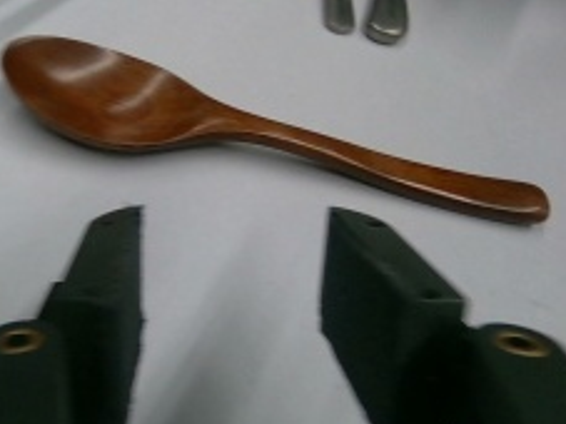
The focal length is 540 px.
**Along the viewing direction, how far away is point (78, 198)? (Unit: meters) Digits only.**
0.154

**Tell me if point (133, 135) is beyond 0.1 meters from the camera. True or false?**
True.

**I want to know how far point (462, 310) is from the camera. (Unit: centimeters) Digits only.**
7.6

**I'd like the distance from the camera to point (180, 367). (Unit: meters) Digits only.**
0.132

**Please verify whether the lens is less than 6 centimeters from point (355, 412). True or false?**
False.

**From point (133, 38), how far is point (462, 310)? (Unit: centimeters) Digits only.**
17.4

